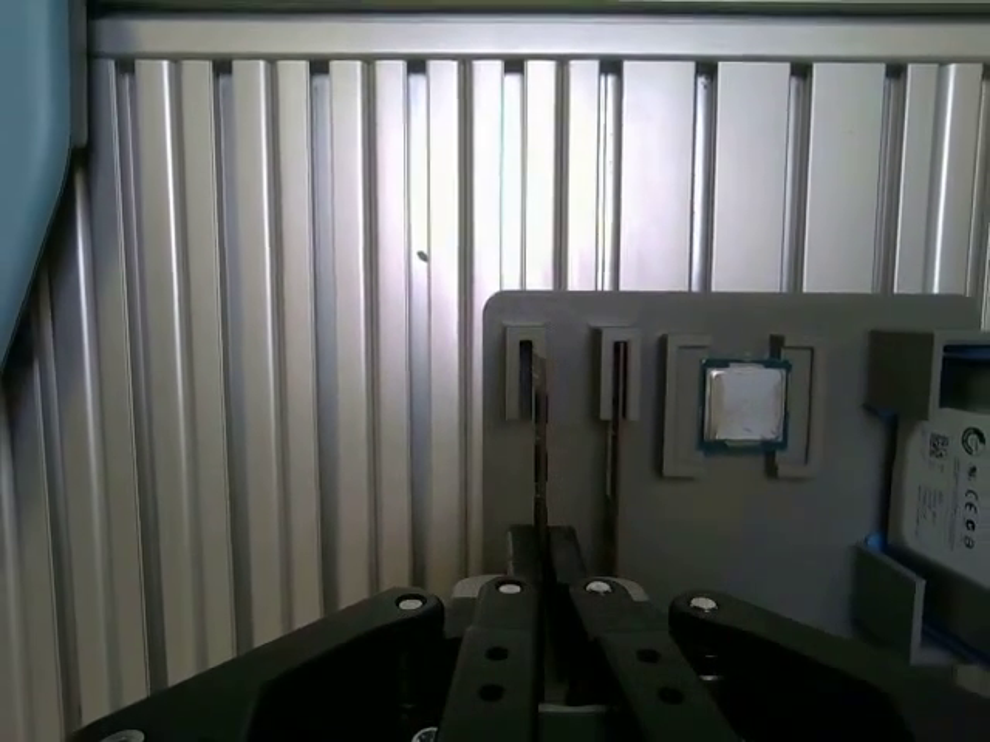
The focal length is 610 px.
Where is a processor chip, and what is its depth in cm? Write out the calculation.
Position in the image: (747, 405)
Endpoints: (700, 403), (788, 405)
Size in pixels = sqrt((788 - 700)**2 + (405 - 403)**2) = 88 px
Physical size ~ 3.5 cm
Depth = focal length * physical size / size in pixels = 610 * 3.5 / 88 = 24.3 cm
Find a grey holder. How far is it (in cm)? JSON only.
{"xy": [727, 541], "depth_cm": 25.7}
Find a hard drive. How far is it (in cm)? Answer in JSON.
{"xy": [953, 479], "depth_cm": 21.7}
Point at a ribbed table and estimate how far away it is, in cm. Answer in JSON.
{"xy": [277, 387], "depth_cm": 25.9}
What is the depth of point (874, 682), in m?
0.08
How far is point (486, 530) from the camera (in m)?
0.26
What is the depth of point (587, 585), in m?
0.12
